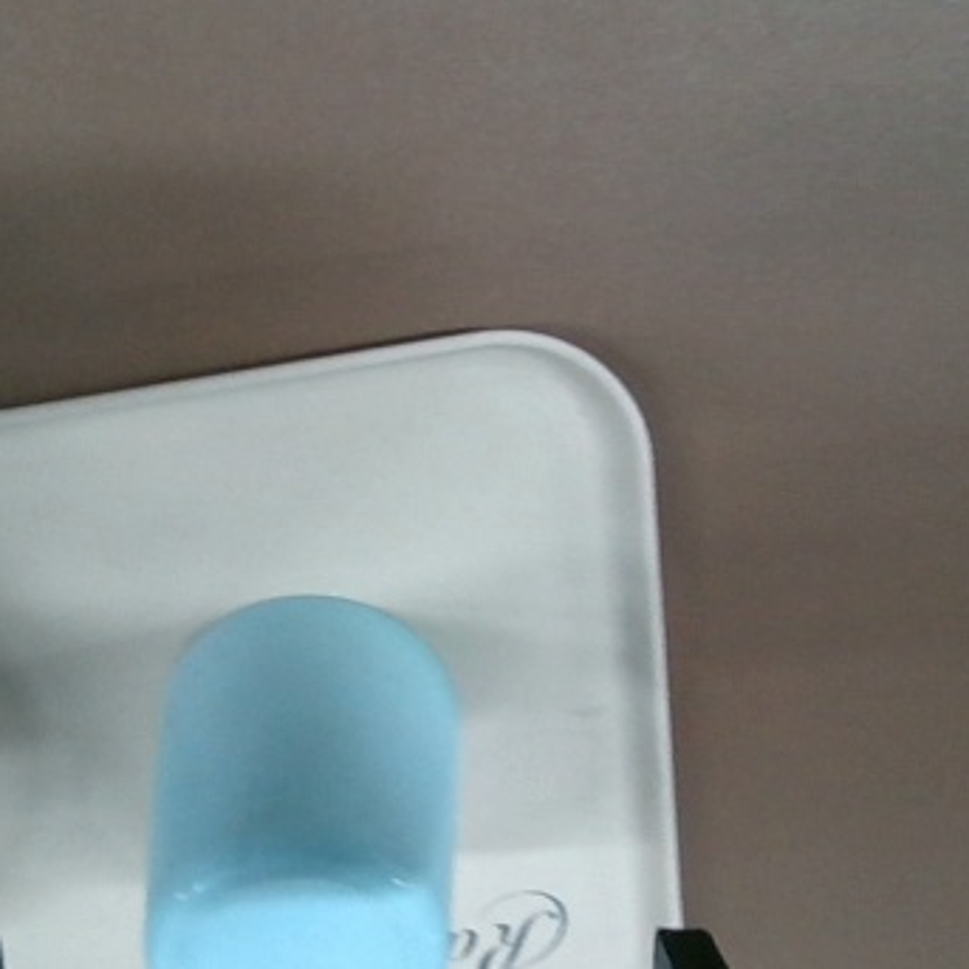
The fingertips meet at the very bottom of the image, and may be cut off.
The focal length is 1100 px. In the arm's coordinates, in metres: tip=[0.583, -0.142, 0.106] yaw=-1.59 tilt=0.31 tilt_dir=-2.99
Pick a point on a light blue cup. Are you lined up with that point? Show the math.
Light blue cup: at (303, 823)
Where the gripper would land: (335, 815)
Gap right in the image ≈ -0.005 m
Gap up in the image ≈ 0.000 m
Image right, in the arm's axes = (cos(yaw), sin(yaw)) = (cos(-1.59), sin(-1.59)) = (-0.019, -1.000)
Image up, in the arm's axes = (-sin(yaw), cos(yaw)) = (1.000, -0.019)
Move = gap right * image right + gap up * image up = -0.005 * (-0.019, -1.000) + 0.000 * (1.000, -0.019) = (0.000, 0.005) m
Target = tip + move = (0.583, -0.142) + (0.000, 0.005) = (0.583, -0.137) m
Distance to move = sqrt(0.000^2 + 0.005^2) = 0.005 m
Lined up (within 0.02 m)? 0.005 < 0.02, so yes
